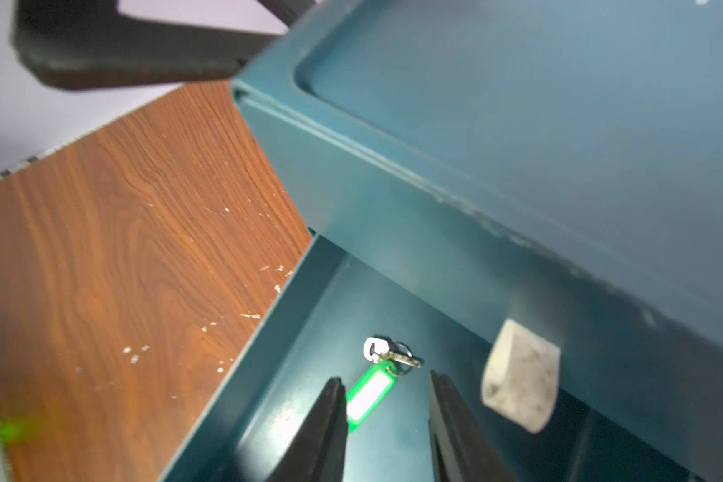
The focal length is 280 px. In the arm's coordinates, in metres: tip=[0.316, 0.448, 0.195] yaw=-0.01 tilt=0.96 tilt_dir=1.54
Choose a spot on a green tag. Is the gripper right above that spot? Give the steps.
Green tag: pixel (370, 393)
Going straight down, the gripper lands at: (365, 394)
Offset right in the picture ≈ 0.003 m
Offset up in the picture ≈ 0.000 m
Picture right, in the arm's axes = (cos(yaw), sin(yaw)) = (cos(-0.01), sin(-0.01)) = (1.000, -0.010)
Picture up, in the arm's axes = (-sin(yaw), cos(yaw)) = (0.010, 1.000)
Move = offset right × picture right + offset up × picture up = 0.003 × (1.000, -0.010) + 0.000 × (0.010, 1.000) = (0.003, 0.000) m
New position = tip + move = (0.316, 0.448) + (0.003, 0.000) = (0.319, 0.448) m
Distance to move = √(0.003² + 0.000²) = 0.003 m
Lined up (within 0.02 m)? 0.003 < 0.02, so yes
